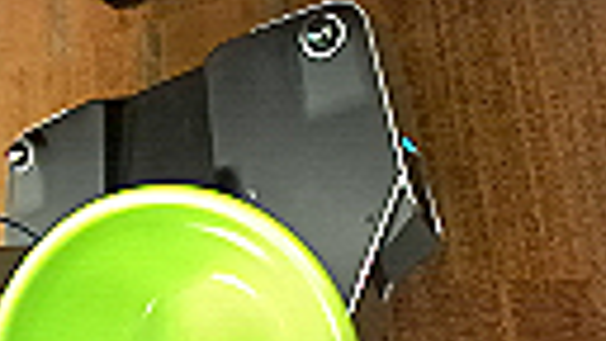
i need the depth for the lime green bowl at (168,310)
Tell me briefly. Answer: 17.3 centimeters or so.
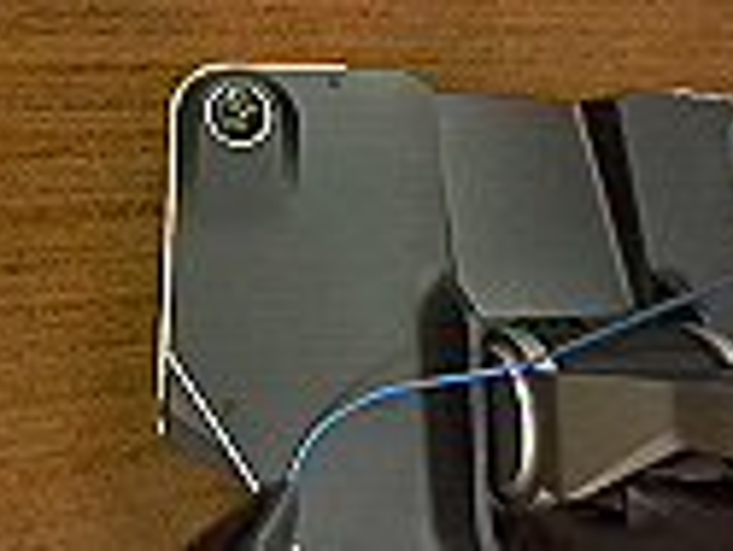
i need the depth for point (26,108)
Tell me briefly. Answer: 68.7 centimeters or so.
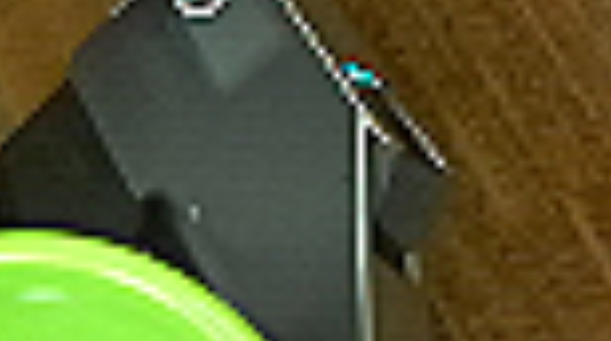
i need the depth for point (329,59)
Tell me briefly. Answer: 62.6 centimeters or so.
